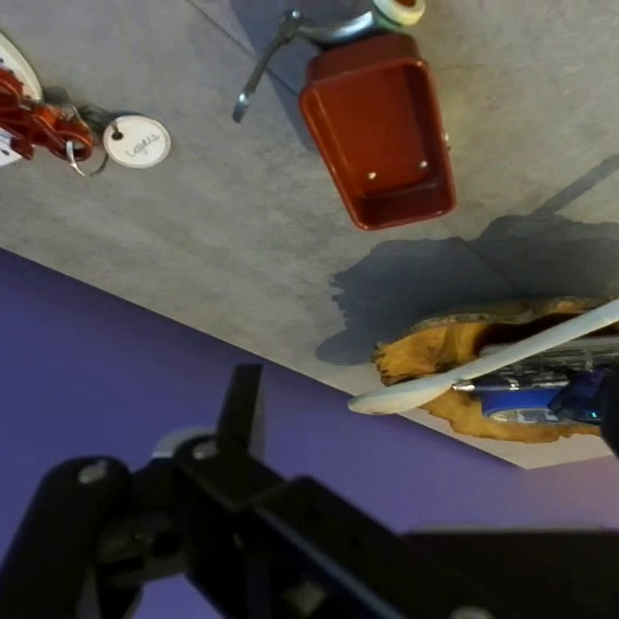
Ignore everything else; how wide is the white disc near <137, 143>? 3.1cm.
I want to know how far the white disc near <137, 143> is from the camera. 30.9cm.
